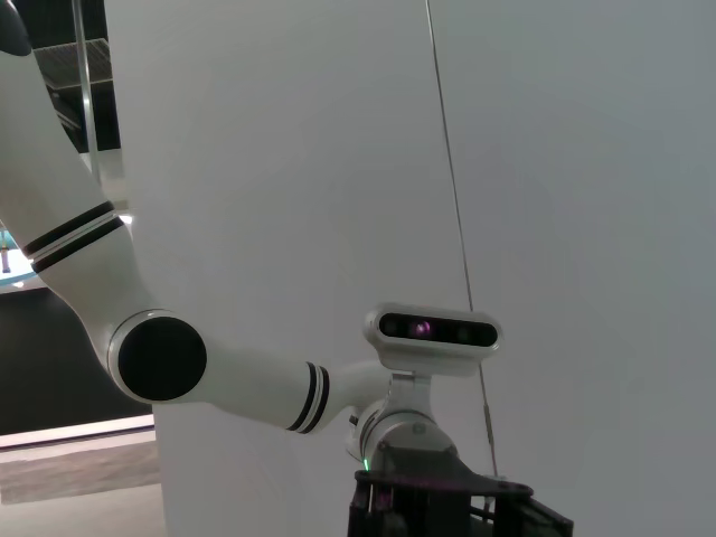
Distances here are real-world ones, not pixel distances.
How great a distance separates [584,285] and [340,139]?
36.5cm

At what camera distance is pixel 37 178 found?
17.73 inches

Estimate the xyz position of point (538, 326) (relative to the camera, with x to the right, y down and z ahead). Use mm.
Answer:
(220, 71, 865)

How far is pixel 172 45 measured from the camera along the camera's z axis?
0.897 metres

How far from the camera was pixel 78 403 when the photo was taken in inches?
137.58

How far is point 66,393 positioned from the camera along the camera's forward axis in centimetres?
349.9

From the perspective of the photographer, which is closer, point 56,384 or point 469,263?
point 469,263

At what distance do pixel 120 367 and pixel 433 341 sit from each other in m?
0.225

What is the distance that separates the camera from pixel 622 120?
868 mm

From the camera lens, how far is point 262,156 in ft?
2.916

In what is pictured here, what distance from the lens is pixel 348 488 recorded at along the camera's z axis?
0.858m

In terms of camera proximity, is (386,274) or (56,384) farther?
(56,384)

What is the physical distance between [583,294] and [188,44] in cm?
60.6

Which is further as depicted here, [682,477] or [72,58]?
[72,58]

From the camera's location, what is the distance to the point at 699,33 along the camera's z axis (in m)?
0.864

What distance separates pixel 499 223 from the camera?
34.33 inches

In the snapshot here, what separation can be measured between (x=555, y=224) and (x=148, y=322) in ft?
1.841

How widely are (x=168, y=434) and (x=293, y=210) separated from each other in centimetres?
32.9

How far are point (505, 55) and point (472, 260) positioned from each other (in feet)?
0.877

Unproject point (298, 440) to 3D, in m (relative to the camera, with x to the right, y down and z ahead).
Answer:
(-0.086, 0.216, 0.863)

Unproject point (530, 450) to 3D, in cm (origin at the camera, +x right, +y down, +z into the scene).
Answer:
(20.9, 22.8, 86.2)
